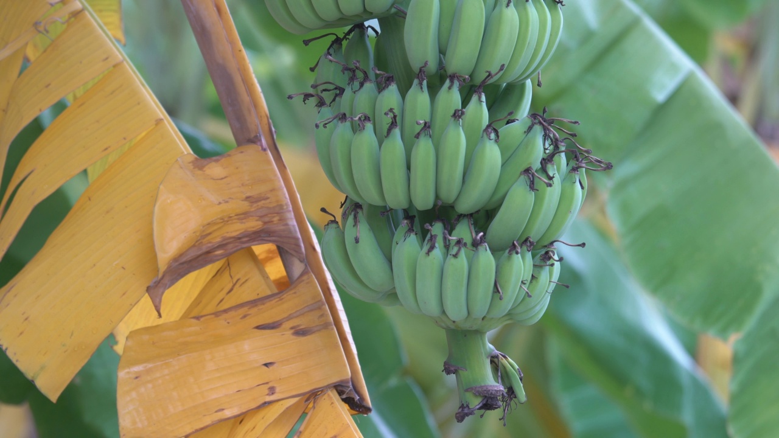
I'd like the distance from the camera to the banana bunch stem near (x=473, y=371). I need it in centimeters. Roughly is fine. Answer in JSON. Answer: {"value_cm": 100}
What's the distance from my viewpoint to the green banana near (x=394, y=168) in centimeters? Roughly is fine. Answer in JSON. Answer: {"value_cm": 98}
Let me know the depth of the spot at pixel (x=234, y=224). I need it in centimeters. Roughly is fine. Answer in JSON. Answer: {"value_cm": 107}
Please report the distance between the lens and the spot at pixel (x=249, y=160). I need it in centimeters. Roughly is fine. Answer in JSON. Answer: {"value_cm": 110}
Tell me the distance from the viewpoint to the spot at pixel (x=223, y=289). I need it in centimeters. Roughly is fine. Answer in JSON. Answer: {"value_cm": 111}
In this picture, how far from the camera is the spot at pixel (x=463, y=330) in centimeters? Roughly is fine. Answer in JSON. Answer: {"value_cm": 102}
